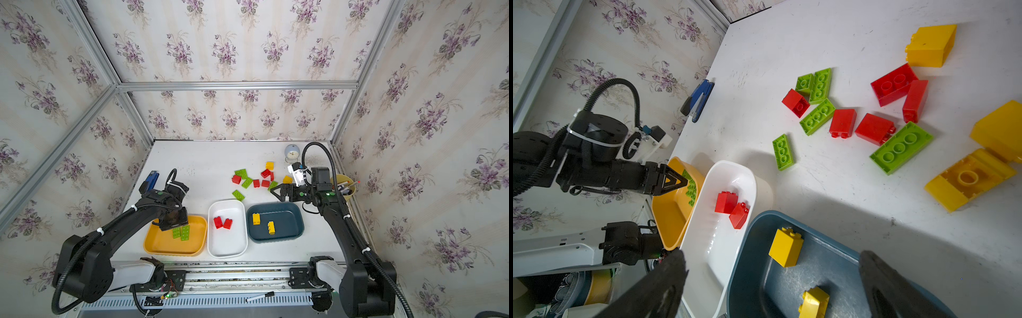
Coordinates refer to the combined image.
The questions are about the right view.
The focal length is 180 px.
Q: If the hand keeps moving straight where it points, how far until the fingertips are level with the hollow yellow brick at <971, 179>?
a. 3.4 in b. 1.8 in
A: a.
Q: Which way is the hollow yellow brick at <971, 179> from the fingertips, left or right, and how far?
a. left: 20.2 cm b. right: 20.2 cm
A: b.
